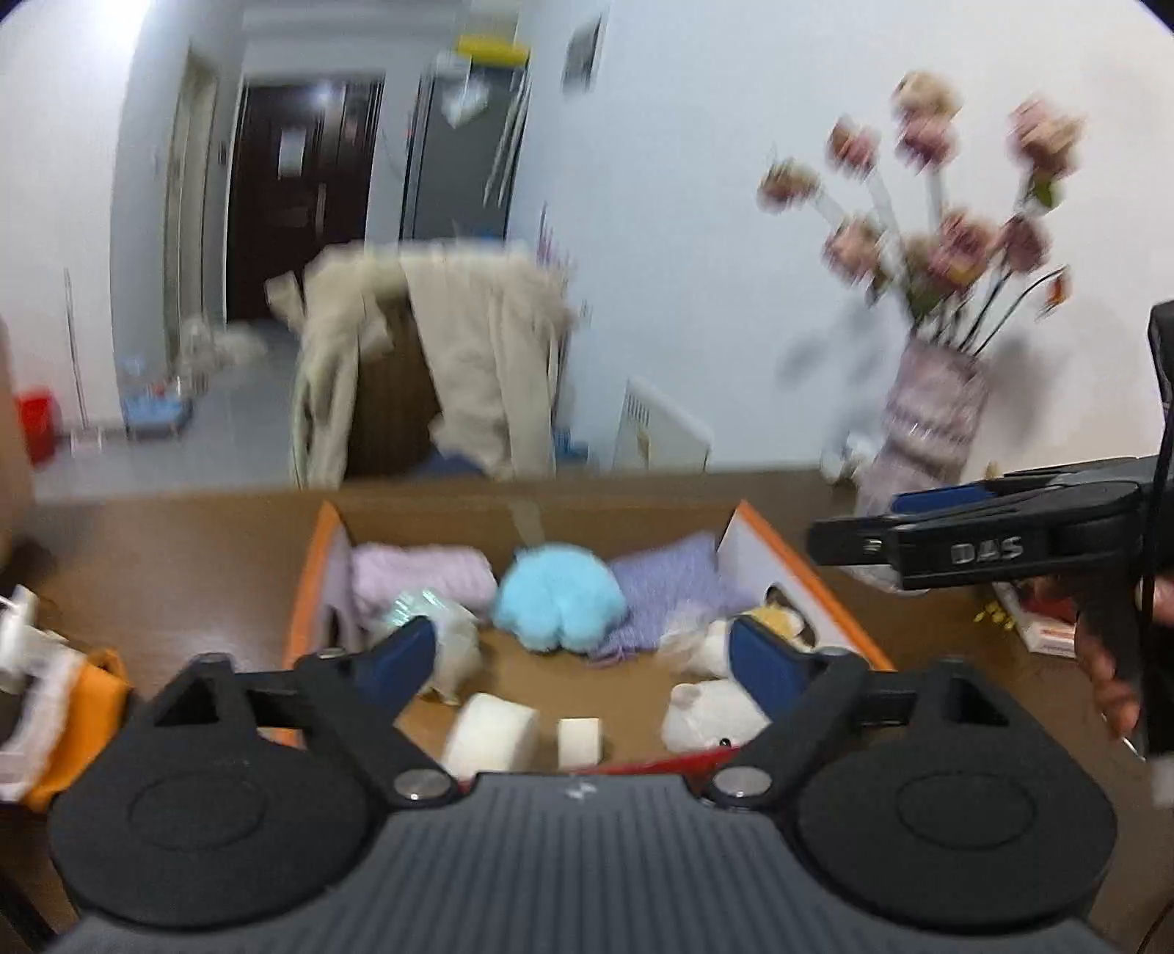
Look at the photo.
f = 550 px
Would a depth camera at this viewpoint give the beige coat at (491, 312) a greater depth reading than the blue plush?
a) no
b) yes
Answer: b
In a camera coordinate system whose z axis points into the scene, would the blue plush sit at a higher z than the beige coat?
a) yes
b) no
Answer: b
